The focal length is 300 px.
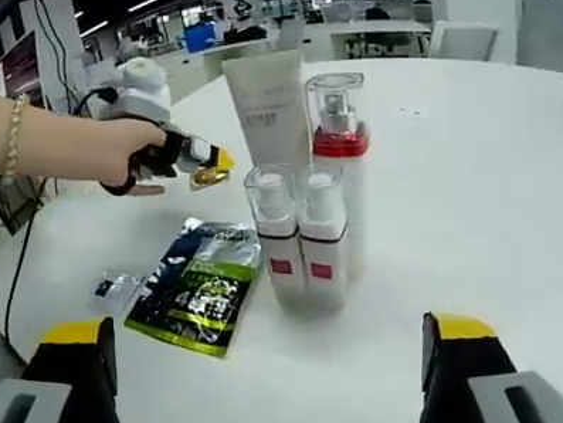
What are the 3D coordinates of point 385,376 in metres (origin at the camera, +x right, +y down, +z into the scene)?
(0.075, 0.120, 0.183)

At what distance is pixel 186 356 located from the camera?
22.2cm

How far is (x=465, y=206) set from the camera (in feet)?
0.98

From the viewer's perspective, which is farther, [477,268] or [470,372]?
[477,268]

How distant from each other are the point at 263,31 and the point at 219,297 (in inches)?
103.24

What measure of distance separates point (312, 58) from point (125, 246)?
218.6 centimetres

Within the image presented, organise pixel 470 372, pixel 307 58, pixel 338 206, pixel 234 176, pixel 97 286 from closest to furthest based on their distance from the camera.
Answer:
pixel 470 372 → pixel 338 206 → pixel 97 286 → pixel 234 176 → pixel 307 58

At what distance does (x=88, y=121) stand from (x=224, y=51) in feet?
9.30

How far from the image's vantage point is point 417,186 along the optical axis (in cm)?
34.7

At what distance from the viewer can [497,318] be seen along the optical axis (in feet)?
0.62

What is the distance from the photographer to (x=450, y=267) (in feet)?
0.80

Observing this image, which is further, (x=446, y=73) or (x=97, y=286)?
(x=446, y=73)

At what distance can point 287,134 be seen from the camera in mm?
215

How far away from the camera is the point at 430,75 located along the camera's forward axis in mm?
723

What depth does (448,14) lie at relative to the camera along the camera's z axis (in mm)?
1893

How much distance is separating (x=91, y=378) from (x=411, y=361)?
20.4 cm

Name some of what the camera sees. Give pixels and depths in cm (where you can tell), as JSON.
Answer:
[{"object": "white tube", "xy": [265, 115], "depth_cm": 21.0}, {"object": "red collar", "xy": [342, 142], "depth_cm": 19.1}, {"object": "dark green sachet", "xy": [196, 286], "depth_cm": 27.8}, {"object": "small clear sachet", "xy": [119, 287]}]

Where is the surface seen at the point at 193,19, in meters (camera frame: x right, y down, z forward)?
(-1.709, -3.748, 4.816)
